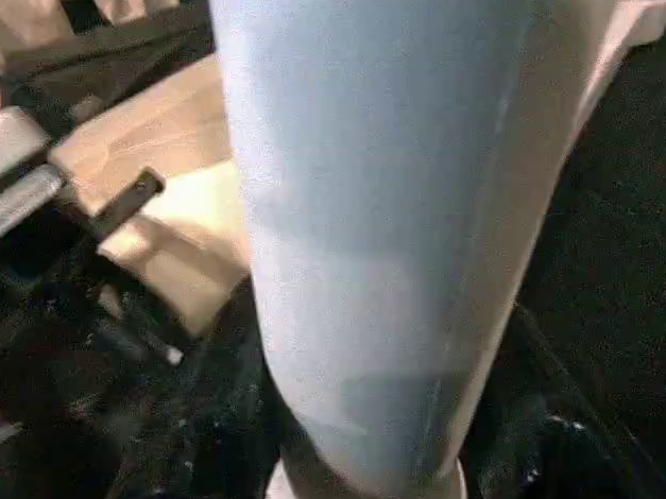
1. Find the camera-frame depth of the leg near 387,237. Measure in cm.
4.9 cm.
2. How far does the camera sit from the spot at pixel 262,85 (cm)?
4.5 cm.
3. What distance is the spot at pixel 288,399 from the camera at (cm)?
6.9 cm.
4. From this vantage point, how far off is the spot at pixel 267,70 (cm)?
4.4 cm.
